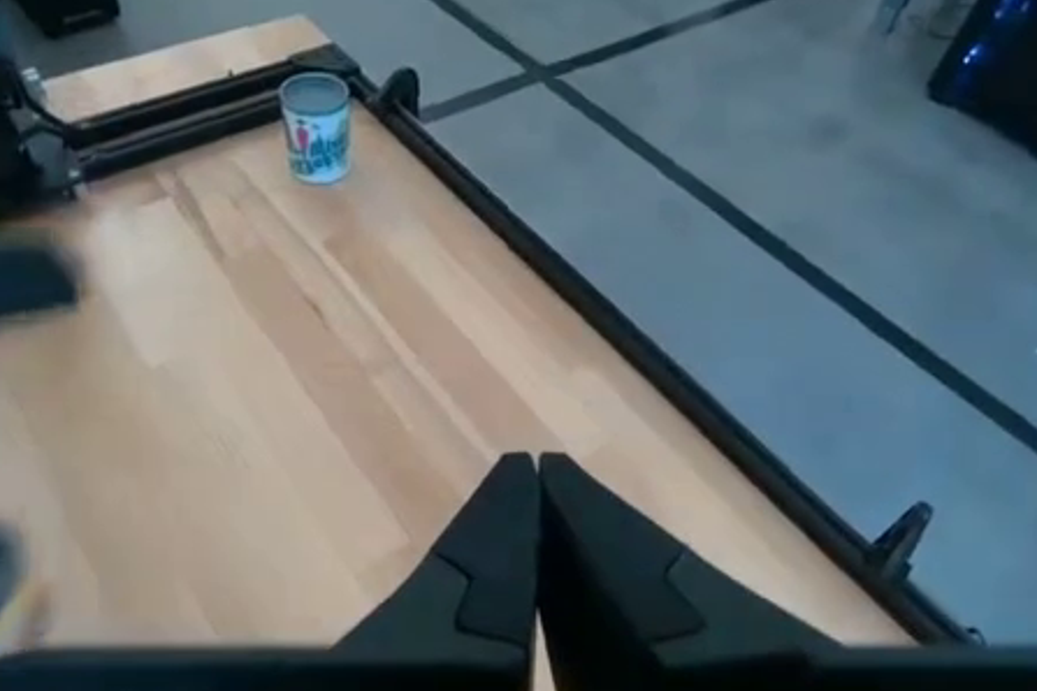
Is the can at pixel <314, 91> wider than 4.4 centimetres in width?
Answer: Yes.
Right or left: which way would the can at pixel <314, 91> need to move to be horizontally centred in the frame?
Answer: Right.
